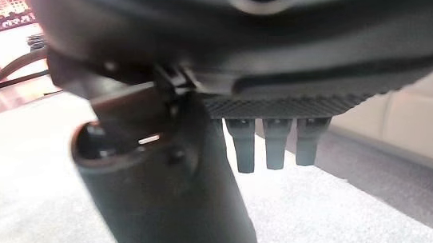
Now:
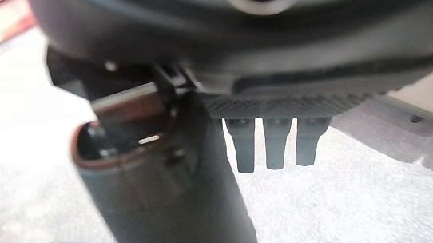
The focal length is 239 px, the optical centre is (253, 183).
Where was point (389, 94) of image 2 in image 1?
[431, 157]
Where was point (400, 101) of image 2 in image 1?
out of view
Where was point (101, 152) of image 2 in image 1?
on the gripper
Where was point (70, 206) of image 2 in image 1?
out of view
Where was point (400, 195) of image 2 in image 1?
out of view
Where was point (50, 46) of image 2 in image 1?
on the gripper
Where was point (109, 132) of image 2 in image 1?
on the gripper
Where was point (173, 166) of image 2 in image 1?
on the gripper
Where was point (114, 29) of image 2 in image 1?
on the gripper
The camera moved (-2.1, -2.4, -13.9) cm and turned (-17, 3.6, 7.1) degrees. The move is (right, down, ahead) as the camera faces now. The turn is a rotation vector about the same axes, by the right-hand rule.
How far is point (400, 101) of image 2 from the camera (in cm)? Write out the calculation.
Match in image 1: out of view, so can't triangulate
Estimated depth ≈ 65.8 cm
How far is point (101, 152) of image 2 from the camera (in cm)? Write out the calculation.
Match in image 1: it moves with the camera, so can't triangulate
Estimated depth ≈ 6.1 cm
